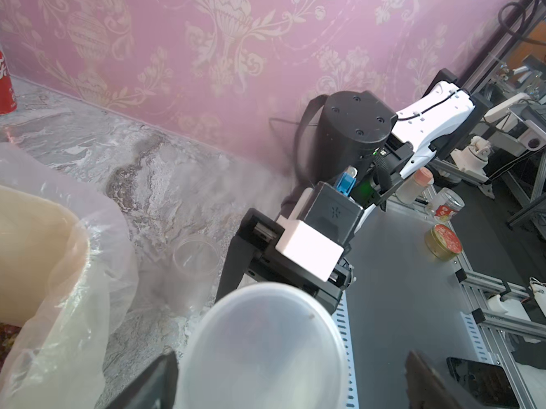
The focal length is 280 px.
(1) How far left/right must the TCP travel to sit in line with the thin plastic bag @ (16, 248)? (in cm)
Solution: 21.2 cm left.
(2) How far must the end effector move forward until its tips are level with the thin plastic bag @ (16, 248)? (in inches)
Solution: 4.5 in.
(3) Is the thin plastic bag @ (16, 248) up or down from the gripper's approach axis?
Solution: Down.
